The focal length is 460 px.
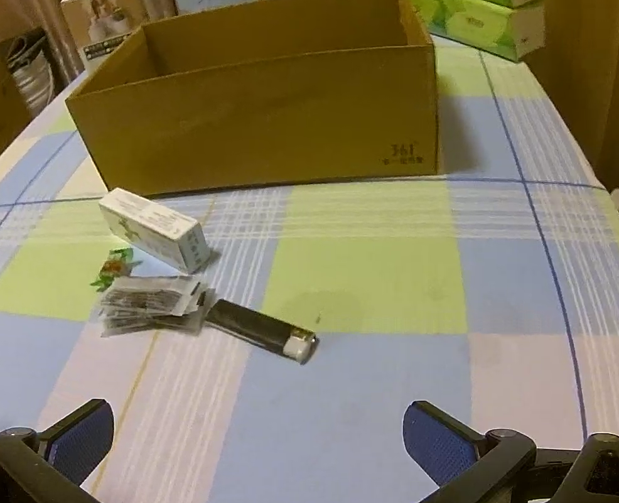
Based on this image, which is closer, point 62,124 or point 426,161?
point 426,161

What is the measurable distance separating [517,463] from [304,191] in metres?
0.379

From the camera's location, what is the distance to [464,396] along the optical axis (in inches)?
10.53

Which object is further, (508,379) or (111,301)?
(111,301)

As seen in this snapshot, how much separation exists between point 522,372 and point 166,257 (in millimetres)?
290

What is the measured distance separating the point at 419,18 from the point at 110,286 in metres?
0.363

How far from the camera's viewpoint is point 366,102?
0.380 m

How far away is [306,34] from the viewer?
1.764 feet

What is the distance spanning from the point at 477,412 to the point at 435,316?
78 millimetres

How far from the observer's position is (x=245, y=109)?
1.279 ft

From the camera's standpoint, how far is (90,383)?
0.305 m

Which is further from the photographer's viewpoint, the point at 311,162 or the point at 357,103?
the point at 311,162

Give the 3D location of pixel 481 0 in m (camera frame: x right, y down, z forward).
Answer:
(0.252, -0.359, 0.574)

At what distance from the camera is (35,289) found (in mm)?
391

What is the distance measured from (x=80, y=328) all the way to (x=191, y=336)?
4.00 inches

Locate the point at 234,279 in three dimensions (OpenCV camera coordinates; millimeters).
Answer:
(-59, 22, 367)

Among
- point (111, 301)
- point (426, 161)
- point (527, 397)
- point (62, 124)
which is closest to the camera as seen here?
point (527, 397)

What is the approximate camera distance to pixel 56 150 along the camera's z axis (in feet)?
1.964

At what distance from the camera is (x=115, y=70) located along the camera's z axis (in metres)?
0.467

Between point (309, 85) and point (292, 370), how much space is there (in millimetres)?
225

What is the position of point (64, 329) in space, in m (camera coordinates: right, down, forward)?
(-0.201, 0.063, 0.347)

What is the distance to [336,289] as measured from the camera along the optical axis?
346 millimetres

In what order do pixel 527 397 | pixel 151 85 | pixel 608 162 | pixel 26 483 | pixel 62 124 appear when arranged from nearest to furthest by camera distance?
pixel 26 483, pixel 527 397, pixel 151 85, pixel 62 124, pixel 608 162
